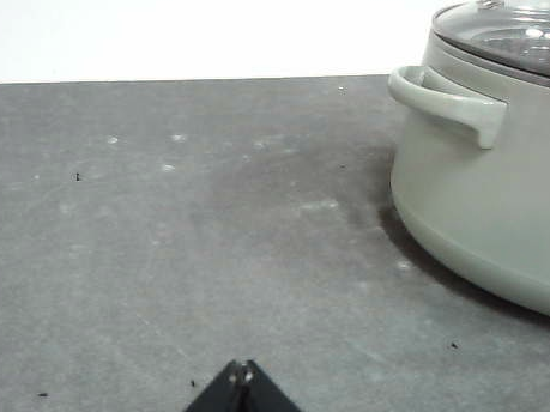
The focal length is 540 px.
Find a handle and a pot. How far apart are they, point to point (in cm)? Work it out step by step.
Handle: at (463, 105), depth ≈ 27.2 cm
Pot: at (505, 167), depth ≈ 28.1 cm
Gap across the image ≈ 3.8 cm
Depth gap = 28.1 − 27.2 = 0.9 cm
Straight-line distance = √(gap across the image² + depth gap²) = √(3.8² + 0.9²) = 3.9 cm
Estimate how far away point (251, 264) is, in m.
0.362
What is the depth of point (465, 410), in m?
0.265
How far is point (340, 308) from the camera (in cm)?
32.6
